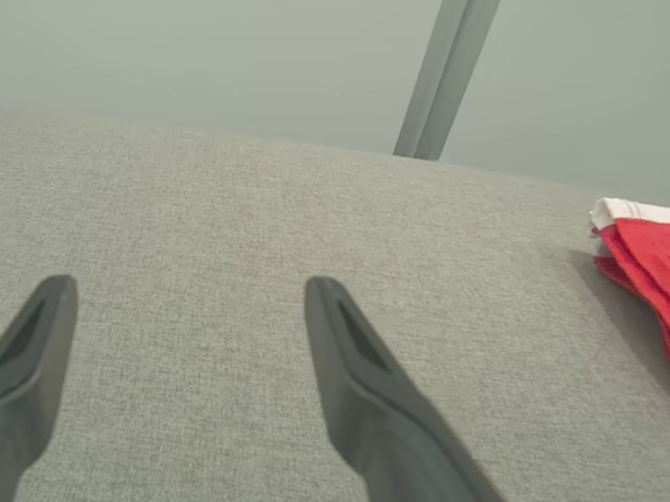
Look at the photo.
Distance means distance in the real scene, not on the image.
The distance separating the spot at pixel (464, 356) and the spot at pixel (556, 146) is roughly 27 inches.
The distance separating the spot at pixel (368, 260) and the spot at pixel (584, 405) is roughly 5 inches.
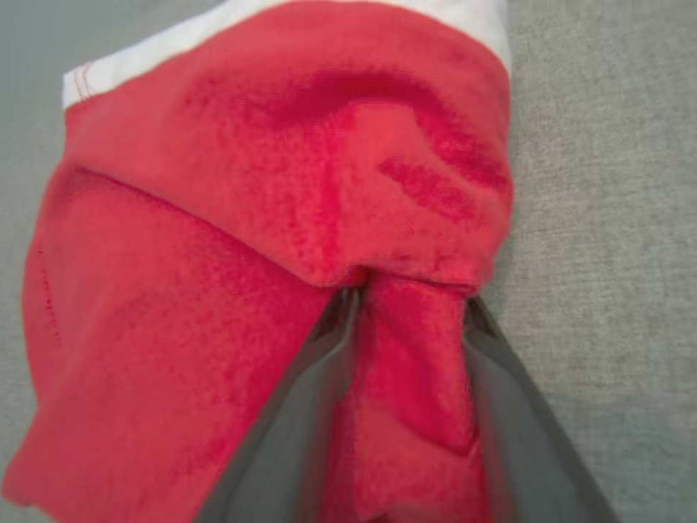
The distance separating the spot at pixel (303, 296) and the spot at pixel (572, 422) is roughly 3 inches.
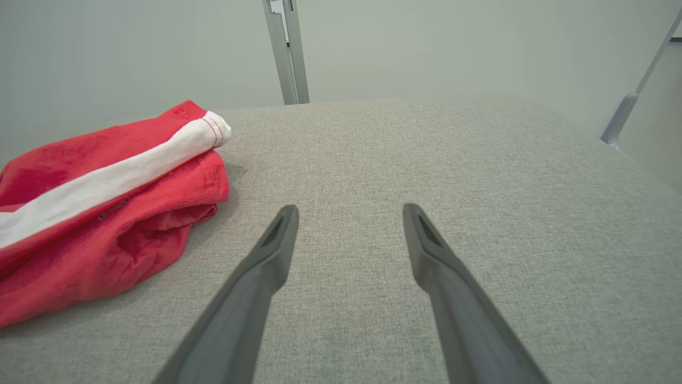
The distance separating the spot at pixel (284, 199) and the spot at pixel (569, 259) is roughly 9 inches.
